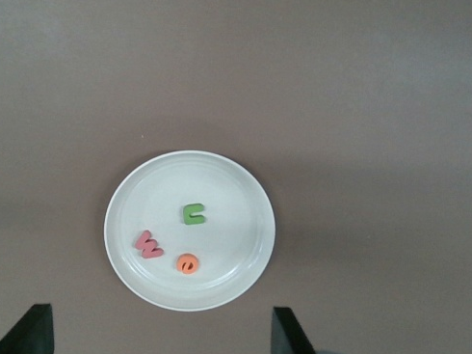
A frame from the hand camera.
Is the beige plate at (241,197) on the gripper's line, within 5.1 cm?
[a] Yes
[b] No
b
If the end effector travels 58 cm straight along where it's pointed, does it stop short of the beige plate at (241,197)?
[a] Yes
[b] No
b
